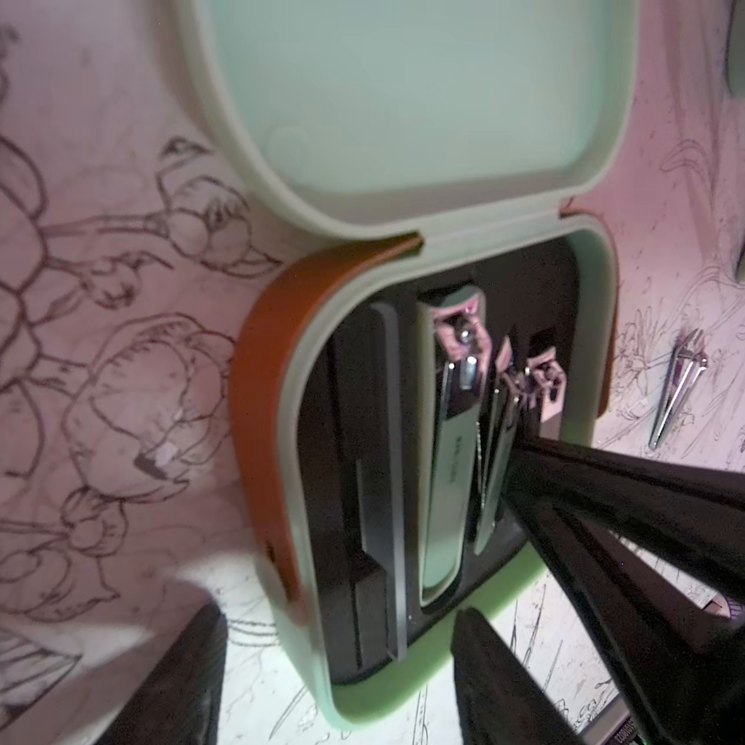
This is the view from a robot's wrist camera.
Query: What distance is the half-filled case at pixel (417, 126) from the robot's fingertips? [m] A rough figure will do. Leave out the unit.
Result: 0.10
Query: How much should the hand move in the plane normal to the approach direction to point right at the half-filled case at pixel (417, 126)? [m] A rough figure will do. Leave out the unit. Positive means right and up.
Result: 0.01, 0.09
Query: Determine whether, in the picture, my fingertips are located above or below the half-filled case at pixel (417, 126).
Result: below
